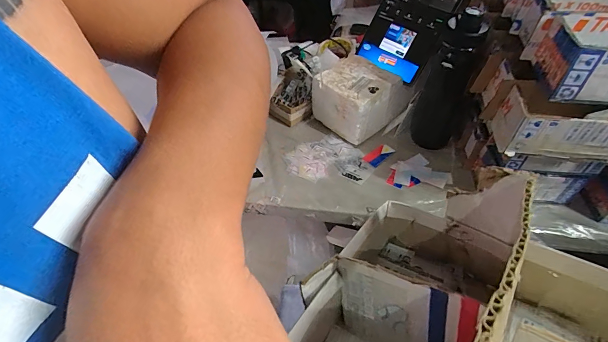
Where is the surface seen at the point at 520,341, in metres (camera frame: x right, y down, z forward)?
(0.112, 0.088, 0.176)

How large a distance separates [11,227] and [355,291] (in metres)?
0.199

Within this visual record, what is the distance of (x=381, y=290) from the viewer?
0.230m

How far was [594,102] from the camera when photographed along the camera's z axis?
424 millimetres

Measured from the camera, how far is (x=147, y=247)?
0.124 meters

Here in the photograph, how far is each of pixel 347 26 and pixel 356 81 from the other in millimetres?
547

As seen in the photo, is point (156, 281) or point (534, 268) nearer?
point (156, 281)

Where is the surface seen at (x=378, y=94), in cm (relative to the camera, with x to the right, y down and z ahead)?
(14.8, -15.3, 67.8)

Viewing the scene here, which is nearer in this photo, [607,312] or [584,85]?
[607,312]

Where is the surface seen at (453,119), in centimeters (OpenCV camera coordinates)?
(30.9, -10.7, 70.2)

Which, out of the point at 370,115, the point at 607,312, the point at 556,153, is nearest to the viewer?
the point at 607,312

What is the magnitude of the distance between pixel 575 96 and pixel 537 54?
0.085 metres

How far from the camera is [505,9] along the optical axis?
1.888ft

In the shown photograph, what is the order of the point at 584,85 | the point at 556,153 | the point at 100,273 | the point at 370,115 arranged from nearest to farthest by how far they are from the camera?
the point at 100,273
the point at 584,85
the point at 556,153
the point at 370,115

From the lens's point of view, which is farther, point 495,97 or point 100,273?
point 495,97

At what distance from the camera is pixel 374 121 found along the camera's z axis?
723mm

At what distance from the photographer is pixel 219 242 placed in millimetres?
140

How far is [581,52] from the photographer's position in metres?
0.387

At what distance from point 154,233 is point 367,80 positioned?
2.062 ft

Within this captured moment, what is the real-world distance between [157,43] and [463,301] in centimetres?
24.5

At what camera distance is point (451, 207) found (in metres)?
0.252

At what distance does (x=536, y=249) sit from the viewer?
0.230 meters
